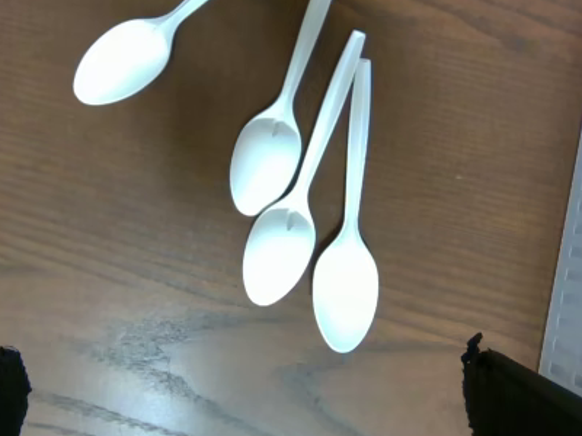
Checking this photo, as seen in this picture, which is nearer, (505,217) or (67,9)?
(67,9)

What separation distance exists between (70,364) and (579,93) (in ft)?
1.132

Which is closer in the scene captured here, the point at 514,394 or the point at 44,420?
the point at 514,394

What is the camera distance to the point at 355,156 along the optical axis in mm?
283

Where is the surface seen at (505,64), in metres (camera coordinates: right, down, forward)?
(0.129, -0.093, 0.299)

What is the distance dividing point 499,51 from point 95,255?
0.270 meters

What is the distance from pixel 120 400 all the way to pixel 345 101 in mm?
218

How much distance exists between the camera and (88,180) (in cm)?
26.0

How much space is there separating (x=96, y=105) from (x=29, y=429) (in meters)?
0.190

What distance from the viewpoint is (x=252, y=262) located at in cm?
27.1

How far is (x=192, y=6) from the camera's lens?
26.8cm

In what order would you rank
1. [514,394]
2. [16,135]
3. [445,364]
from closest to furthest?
[514,394] → [16,135] → [445,364]

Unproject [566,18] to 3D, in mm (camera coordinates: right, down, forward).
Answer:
(168, -123, 305)

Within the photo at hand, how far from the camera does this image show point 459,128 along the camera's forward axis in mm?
294

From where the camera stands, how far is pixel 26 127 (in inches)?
10.02

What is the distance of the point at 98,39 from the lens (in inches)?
9.83

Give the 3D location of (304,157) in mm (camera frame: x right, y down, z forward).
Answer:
(7, -35, 278)

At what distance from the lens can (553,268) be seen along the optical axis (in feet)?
0.996

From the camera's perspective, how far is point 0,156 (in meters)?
0.252

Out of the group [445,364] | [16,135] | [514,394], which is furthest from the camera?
[445,364]

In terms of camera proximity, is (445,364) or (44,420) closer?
(44,420)

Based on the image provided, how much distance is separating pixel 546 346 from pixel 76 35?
13.05 inches

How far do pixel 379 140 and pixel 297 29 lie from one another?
8.1 centimetres
